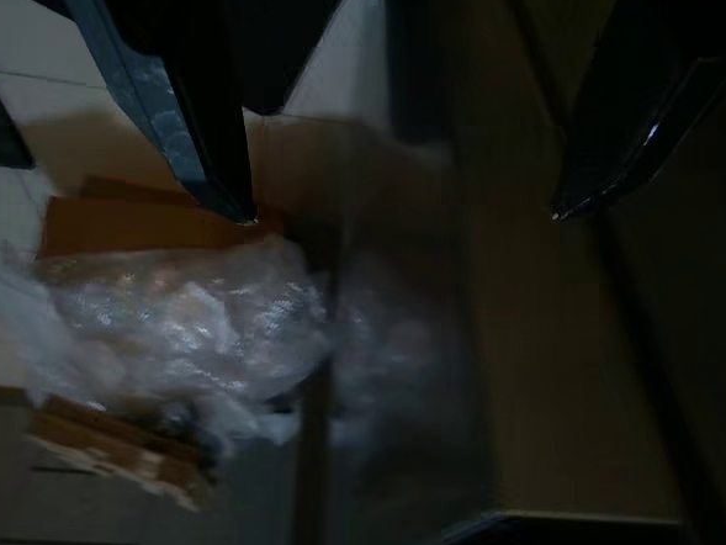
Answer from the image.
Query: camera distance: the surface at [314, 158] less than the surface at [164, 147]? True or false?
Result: False.
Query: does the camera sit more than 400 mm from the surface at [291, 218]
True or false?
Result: True.
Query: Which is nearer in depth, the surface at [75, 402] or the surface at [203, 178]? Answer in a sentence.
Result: Of the surface at [75, 402] and the surface at [203, 178], the shallower in depth is the surface at [203, 178].
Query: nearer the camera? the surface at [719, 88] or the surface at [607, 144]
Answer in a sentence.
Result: Out of the surface at [719, 88] and the surface at [607, 144], closest to the camera is the surface at [719, 88].
